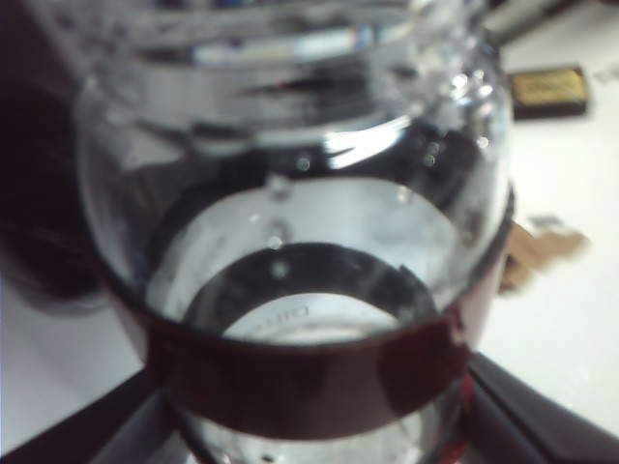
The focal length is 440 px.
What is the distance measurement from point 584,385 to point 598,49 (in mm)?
366

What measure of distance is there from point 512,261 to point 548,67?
0.261 meters

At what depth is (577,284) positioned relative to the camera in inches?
9.67

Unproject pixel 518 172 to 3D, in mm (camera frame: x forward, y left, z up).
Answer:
(322, -147, 44)

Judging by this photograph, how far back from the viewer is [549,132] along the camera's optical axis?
350 mm

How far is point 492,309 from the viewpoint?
24.8 centimetres

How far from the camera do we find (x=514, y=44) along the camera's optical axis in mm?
486

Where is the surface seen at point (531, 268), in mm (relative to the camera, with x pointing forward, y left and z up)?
(261, -126, -21)

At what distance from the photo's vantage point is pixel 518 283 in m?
0.256

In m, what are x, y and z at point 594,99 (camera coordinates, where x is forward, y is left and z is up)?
(0.370, -0.232, 0.113)

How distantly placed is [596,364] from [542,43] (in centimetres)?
38.4

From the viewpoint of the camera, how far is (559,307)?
9.41 inches

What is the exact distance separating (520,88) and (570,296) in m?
0.231

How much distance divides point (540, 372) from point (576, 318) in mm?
38

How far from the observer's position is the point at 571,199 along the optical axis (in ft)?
0.955

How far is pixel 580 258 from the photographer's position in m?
0.257

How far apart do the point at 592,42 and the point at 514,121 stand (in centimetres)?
16.7

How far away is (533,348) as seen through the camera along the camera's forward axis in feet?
0.746
